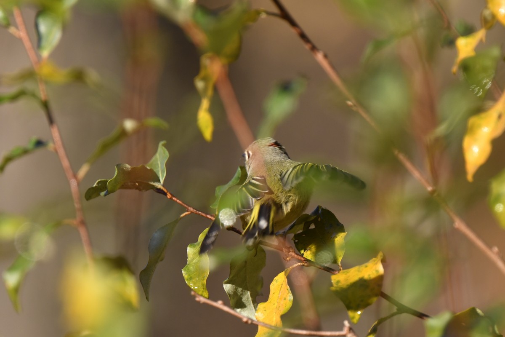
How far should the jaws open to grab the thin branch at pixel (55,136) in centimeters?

0.4 centimetres

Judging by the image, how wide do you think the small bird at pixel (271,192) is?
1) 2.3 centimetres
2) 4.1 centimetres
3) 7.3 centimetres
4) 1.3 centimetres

2) 4.1 centimetres

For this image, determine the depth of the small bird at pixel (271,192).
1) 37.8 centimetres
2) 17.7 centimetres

1) 37.8 centimetres

